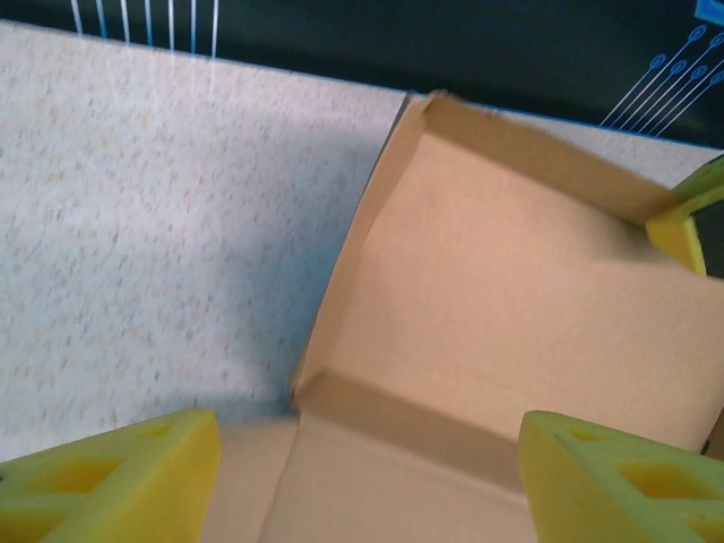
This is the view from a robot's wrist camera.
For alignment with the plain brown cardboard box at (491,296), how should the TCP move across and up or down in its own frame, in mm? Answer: right: 74; down: 62
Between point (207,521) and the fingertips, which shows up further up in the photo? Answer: the fingertips
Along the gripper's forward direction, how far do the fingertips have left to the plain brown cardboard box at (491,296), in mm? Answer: 164
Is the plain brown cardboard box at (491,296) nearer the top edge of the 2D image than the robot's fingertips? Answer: yes
